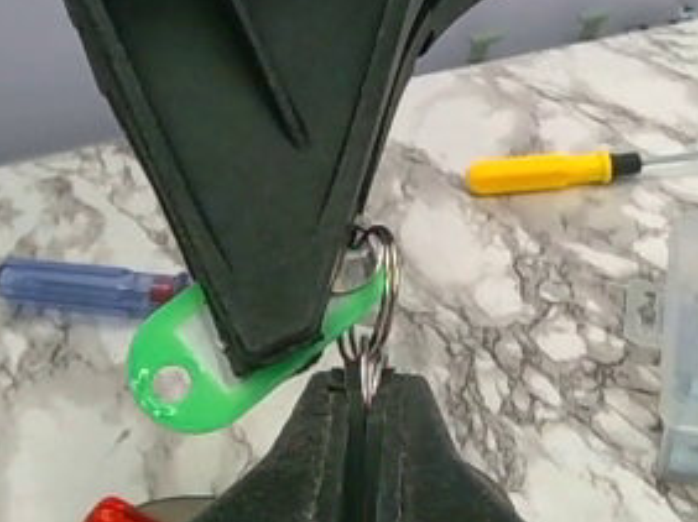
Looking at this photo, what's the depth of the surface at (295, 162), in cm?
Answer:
16.1 cm
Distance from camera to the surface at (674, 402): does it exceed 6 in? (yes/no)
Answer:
yes
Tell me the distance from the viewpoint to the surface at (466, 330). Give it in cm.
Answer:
44.7 cm
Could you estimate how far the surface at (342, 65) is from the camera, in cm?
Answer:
16.8 cm
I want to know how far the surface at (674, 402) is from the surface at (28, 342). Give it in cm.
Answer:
29.0 cm
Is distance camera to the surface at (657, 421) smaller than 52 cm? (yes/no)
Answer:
yes
